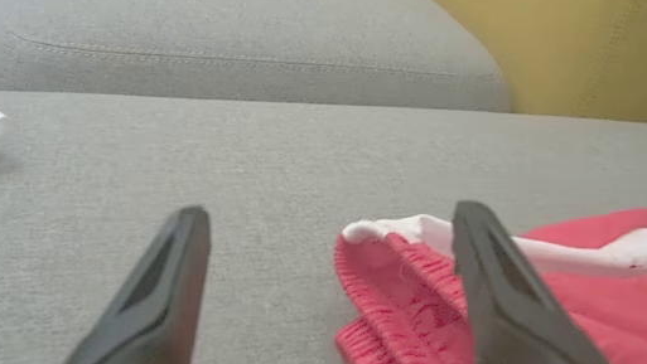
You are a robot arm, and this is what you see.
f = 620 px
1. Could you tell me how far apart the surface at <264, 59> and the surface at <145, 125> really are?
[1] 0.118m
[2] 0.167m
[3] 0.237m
3
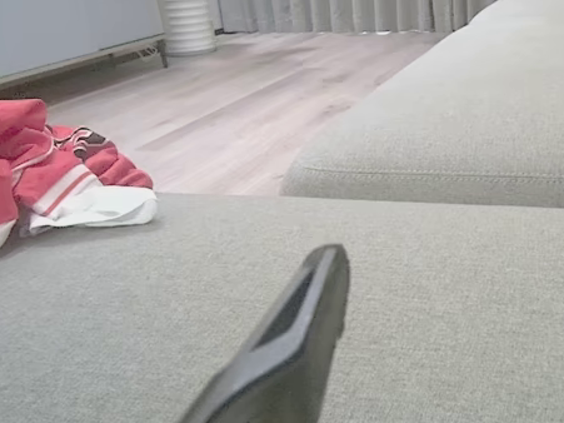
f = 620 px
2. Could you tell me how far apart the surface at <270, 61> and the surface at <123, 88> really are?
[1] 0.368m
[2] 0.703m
2
